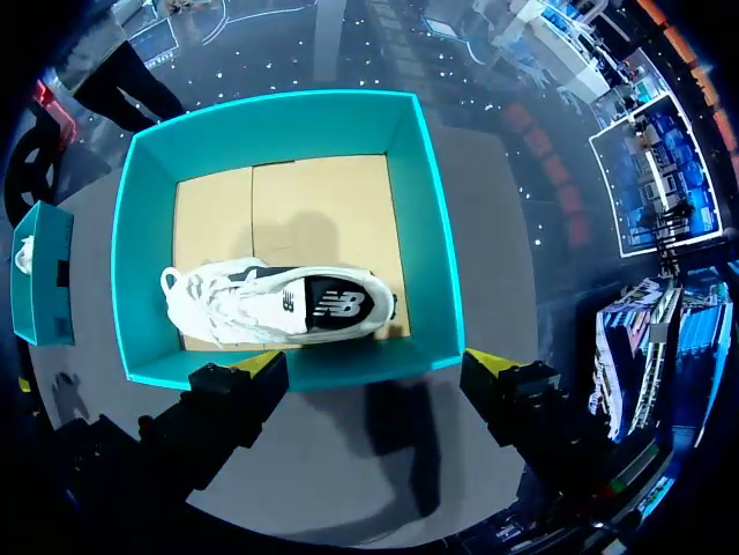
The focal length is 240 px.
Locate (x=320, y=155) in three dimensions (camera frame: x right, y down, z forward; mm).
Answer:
(-82, -167, 338)

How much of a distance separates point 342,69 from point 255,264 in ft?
1.413

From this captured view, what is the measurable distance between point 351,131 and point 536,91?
2.680ft

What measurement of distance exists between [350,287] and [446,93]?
491 millimetres

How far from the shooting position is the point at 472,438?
349 millimetres

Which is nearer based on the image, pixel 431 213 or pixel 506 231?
pixel 431 213

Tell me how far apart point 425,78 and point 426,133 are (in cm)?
36.0

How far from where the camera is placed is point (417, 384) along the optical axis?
1.122 feet

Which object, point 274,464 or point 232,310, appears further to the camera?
point 274,464

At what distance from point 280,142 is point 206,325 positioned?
25.2 cm

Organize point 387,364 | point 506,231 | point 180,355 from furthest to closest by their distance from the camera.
point 506,231 → point 180,355 → point 387,364

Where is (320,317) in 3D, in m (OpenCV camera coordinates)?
(-0.063, 0.058, 0.273)

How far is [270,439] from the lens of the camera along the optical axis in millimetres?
285

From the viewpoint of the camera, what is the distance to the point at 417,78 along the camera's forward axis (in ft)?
1.412

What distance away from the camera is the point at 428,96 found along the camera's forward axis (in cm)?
42.9

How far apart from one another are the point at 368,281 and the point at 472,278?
0.223 m

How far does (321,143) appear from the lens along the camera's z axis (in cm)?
31.1

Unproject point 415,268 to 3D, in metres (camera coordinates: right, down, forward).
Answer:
(0.051, 0.003, 0.306)

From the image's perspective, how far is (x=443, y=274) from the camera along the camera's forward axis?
0.234 m

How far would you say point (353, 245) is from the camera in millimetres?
344

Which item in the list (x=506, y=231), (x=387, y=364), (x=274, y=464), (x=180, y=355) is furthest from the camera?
(x=506, y=231)

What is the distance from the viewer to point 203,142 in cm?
23.4
